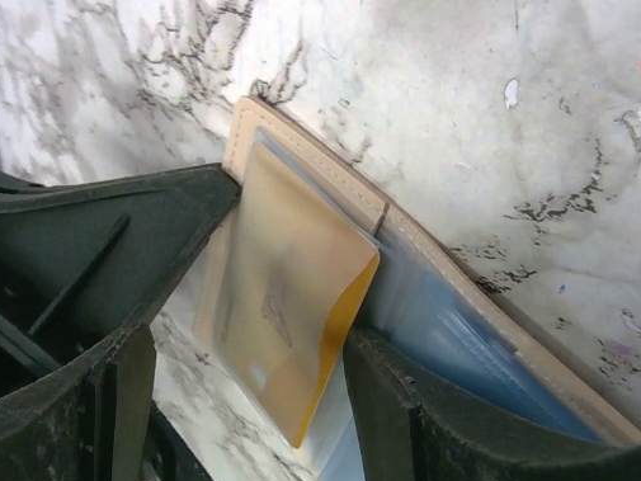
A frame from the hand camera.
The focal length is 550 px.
please estimate depth for the point at x=13, y=442
Depth: 0.068 m.
which one is more distant the point at x=404, y=210 or the point at x=608, y=61
Looks like the point at x=404, y=210.
Along the viewing direction, how far away is the point at x=427, y=137?
Estimated at 0.105 m.
What's the straight distance from the point at x=427, y=137 over to the point at x=13, y=442?
Roughly 0.084 m.
How far off is the point at x=608, y=61 from the point at x=352, y=85?
I get 0.049 m.
Does the point at x=608, y=349 or the point at x=352, y=85 sit farther from the camera?
The point at x=352, y=85 is the farther one.
camera to the point at x=439, y=213 distance pls
Its depth is about 0.108 m.
